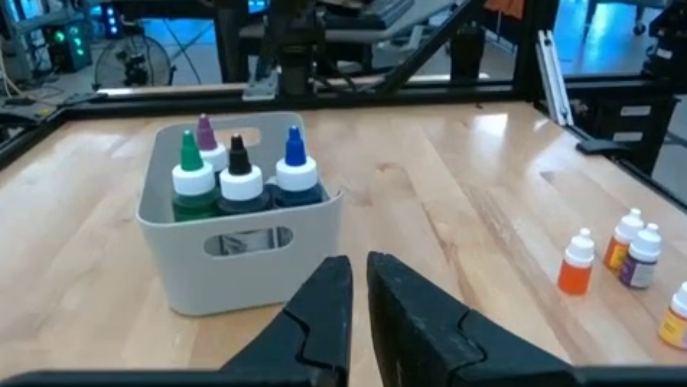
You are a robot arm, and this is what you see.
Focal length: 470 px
Input: how far away is the point at 94,273 from the camera in this shot
I need it in m. No need to be exact. Leave out the unit.
Output: 0.37
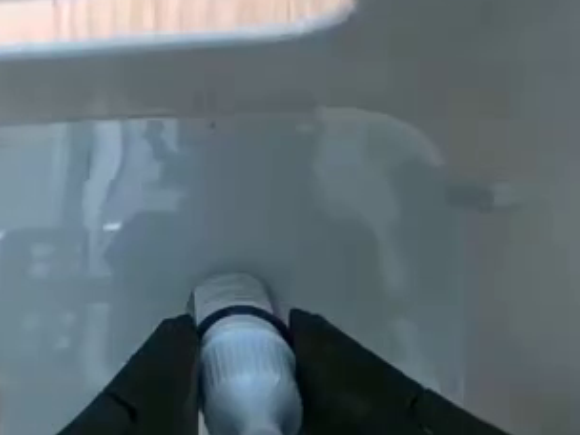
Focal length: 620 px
Input: how far away is the point at 21,180 from the camera in this shot
I need it in m. No need to be exact. Leave out the unit.
Output: 0.11
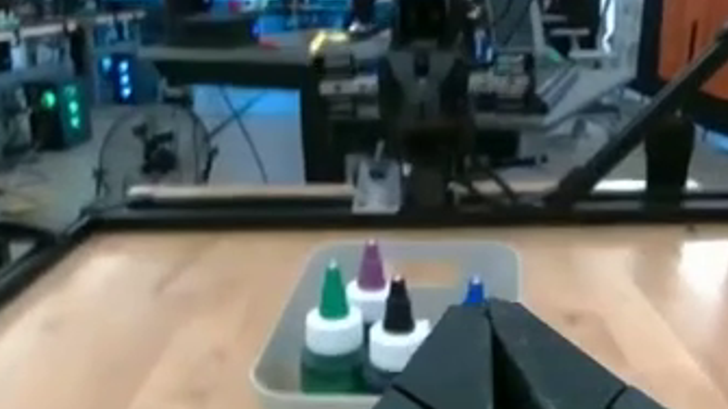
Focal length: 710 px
Input: how far away is the point at 646,373 from the camera in this shot
I need it in m. No need to be exact. Leave out the unit.
Output: 0.47
